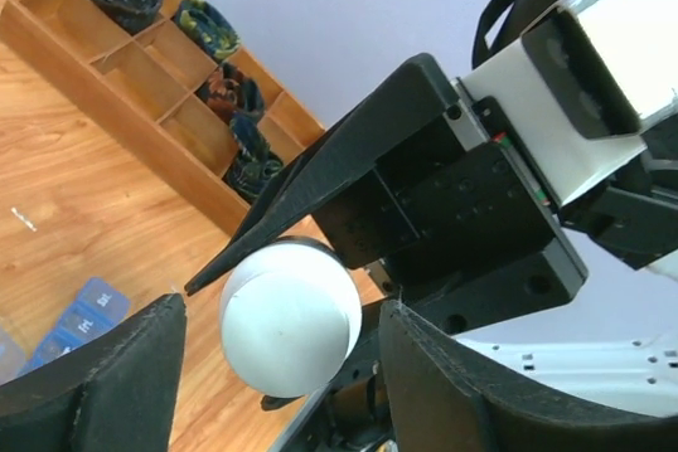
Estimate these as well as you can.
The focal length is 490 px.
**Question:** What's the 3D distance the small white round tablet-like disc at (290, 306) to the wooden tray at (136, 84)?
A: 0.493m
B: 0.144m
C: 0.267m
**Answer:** A: 0.493m

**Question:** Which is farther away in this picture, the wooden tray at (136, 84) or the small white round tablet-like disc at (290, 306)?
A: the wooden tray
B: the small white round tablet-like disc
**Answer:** A: the wooden tray

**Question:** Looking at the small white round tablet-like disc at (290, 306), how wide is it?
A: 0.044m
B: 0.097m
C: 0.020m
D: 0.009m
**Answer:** A: 0.044m

